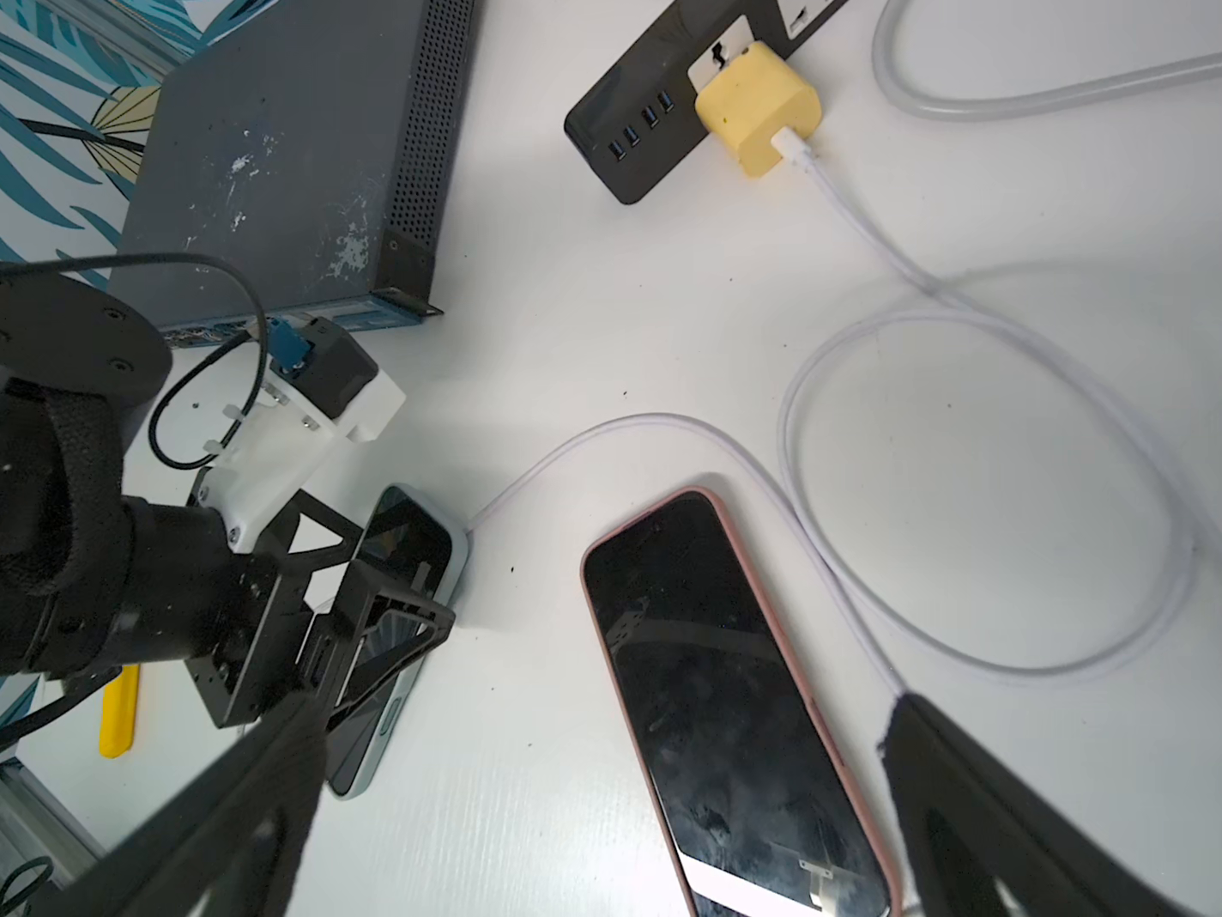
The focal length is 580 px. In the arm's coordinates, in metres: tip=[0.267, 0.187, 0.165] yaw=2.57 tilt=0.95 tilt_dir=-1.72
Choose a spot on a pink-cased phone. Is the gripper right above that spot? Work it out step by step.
Pink-cased phone: pixel (846, 775)
Where the gripper would land: (805, 679)
Gap right in the picture ≈ 0.010 m
Gap up in the picture ≈ -0.028 m
Picture right, in the arm's axes = (cos(yaw), sin(yaw)) = (cos(2.57), sin(2.57)) = (-0.841, 0.541)
Picture up, in the arm's axes = (-sin(yaw), cos(yaw)) = (-0.541, -0.841)
Move = gap right · picture right + gap up · picture up = 0.010 · (-0.841, 0.541) + (-0.028) · (-0.541, -0.841) = (0.007, 0.029) m
New position = tip + move = (0.267, 0.187) + (0.007, 0.029) = (0.274, 0.216) m
Length of the move = √(0.007² + 0.029²) = 0.030 m
Lined up (within 0.02 m)? 0.030 ≥ 0.02, so no
